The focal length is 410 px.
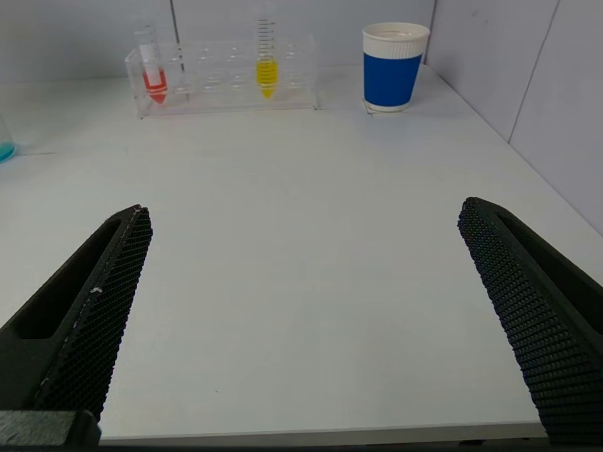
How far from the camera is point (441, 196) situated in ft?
1.259

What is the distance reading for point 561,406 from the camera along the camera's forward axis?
0.082m

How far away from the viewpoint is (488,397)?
23.0 centimetres

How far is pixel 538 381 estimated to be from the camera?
89 mm

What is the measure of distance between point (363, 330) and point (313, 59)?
0.397m

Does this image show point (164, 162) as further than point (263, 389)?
Yes

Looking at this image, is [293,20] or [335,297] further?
[293,20]

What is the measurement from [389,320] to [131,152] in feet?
1.122

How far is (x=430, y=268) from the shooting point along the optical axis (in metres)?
0.309

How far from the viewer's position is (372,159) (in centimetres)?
43.7

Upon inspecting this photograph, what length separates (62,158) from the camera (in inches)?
17.47

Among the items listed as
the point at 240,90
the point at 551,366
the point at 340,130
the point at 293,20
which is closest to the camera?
the point at 551,366

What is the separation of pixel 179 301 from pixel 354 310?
12.1 cm

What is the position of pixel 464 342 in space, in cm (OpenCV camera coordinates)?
(10.0, 7.2, 25.8)

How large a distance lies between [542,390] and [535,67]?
0.412 m

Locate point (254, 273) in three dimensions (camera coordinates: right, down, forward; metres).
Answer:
(-0.035, 0.036, 0.304)

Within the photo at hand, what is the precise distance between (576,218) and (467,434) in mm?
231

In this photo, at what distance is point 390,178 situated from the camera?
407 mm

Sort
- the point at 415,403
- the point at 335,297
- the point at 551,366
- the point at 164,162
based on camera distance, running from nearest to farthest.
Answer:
the point at 551,366
the point at 415,403
the point at 335,297
the point at 164,162

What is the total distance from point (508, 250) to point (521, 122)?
0.396 metres

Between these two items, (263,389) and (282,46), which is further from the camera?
(282,46)

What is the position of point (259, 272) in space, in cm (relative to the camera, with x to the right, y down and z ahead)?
(-3.2, 3.5, 30.6)

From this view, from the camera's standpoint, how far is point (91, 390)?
0.080 m
